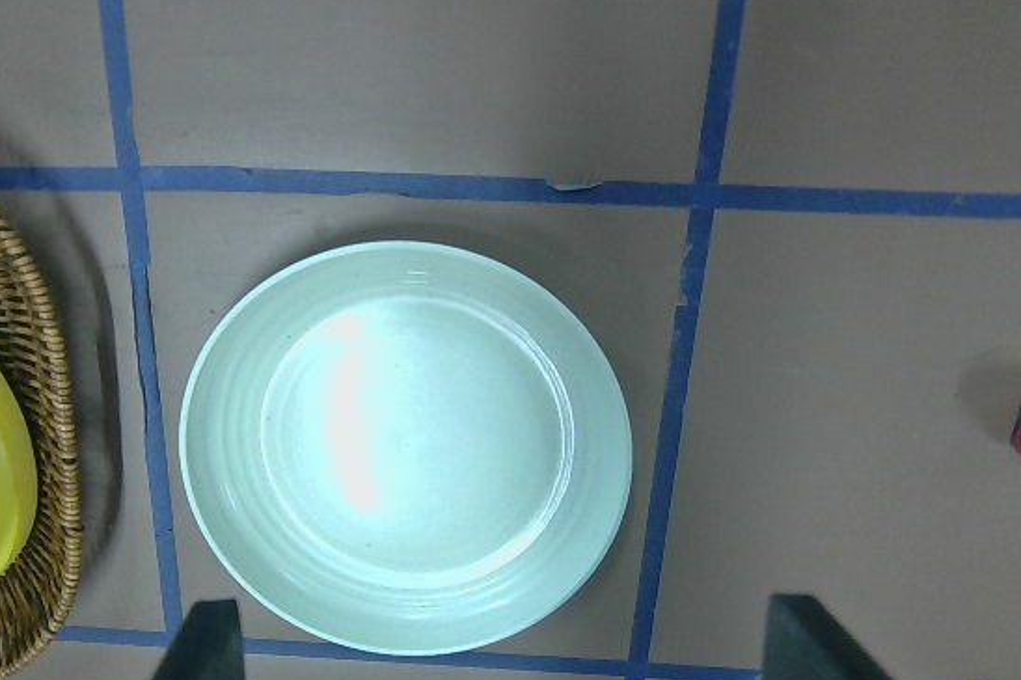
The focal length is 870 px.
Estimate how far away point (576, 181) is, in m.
0.353
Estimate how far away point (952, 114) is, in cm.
33.5
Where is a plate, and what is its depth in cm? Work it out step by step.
Position in the image: (407, 435)
Edges: (179, 448), (630, 448)
Size in the image = 630 - 179 = 451 px
Actual size ≈ 19.6 cm
Depth = focal length · actual size / size in the image = 870 · 19.6 / 451 = 37.8 cm
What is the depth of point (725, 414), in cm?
38.7
